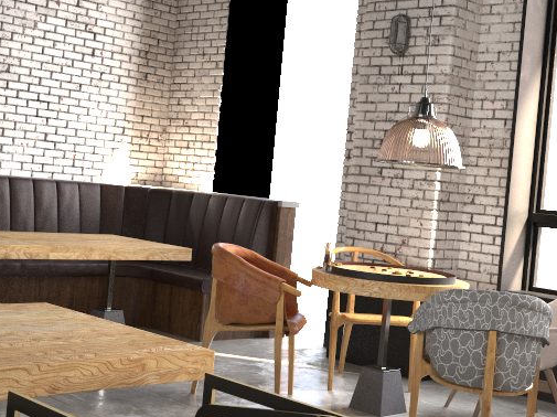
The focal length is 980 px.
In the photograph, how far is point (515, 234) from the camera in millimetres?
6856

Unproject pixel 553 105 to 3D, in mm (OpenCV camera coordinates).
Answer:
(1968, -739, 6947)

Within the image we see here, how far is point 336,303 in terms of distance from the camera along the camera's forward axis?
20.6 ft

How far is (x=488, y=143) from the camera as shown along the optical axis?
698 centimetres

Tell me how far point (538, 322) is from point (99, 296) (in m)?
4.54

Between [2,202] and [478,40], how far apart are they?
3951mm

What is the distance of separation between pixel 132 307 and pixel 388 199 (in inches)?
96.0

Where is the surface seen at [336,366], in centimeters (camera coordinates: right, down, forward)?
(43, 115, 712)

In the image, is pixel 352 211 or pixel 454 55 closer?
pixel 454 55

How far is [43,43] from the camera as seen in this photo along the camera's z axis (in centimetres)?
862

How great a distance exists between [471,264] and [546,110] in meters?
1.22

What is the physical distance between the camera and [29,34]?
852 centimetres

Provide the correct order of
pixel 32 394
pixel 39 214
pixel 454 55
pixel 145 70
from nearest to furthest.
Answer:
1. pixel 32 394
2. pixel 454 55
3. pixel 39 214
4. pixel 145 70

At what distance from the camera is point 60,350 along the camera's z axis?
2.87 metres

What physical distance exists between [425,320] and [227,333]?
3.46m

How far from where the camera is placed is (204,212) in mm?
8453

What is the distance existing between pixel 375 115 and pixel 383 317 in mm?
1990

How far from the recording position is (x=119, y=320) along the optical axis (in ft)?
23.6

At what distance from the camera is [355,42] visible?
7923mm

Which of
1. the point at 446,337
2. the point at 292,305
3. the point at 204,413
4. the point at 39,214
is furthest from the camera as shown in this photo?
the point at 39,214

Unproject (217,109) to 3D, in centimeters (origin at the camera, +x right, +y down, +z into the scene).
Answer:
(-56, -92, 911)

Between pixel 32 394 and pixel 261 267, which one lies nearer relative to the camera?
pixel 32 394
